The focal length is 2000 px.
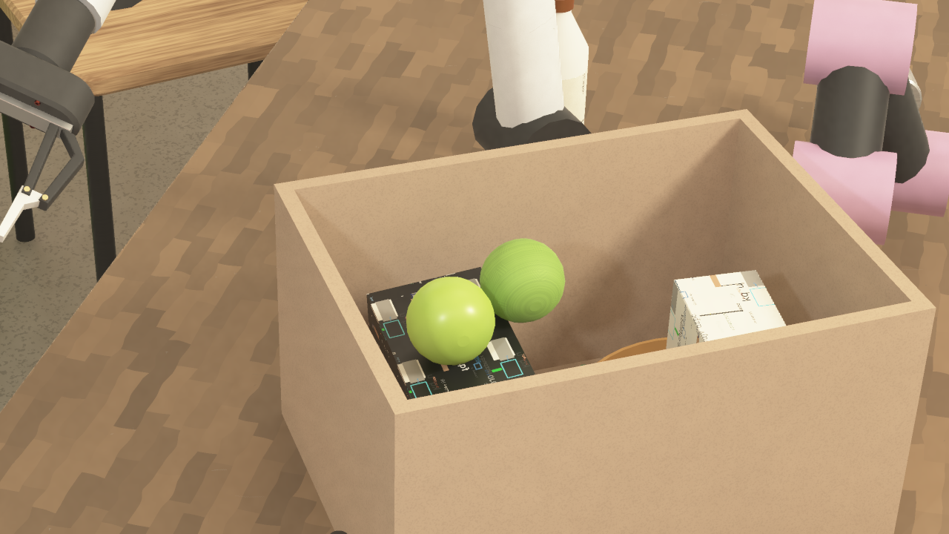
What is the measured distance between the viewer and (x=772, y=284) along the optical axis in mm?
1625

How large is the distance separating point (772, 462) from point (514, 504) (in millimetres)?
199

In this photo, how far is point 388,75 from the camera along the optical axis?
2140 mm

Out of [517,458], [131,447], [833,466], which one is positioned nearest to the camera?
[517,458]

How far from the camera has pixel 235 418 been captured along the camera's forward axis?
5.379ft

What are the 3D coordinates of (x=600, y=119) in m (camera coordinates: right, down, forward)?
(0.131, -0.153, 2.073)

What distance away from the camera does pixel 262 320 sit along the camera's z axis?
1756 mm

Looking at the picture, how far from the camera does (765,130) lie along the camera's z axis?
1.615 metres

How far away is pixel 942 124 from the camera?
208.3 centimetres

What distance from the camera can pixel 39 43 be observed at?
156.5 cm

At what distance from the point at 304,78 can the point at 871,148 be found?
721mm

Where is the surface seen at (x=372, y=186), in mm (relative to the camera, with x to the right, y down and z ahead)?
(-79, -62, 1543)

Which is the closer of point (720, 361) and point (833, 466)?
point (720, 361)

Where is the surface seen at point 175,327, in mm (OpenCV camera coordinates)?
(-260, 53, 1744)

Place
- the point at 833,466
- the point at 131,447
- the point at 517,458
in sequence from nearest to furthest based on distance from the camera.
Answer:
the point at 517,458
the point at 833,466
the point at 131,447

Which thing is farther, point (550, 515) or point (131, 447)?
point (131, 447)

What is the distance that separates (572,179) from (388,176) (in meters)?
0.158

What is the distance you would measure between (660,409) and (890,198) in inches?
13.52

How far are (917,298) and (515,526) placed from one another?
328 millimetres

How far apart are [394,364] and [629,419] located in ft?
0.691

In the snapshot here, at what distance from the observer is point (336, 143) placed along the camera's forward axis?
2.017 m

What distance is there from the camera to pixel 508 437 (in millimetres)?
1336

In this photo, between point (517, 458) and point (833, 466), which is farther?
point (833, 466)
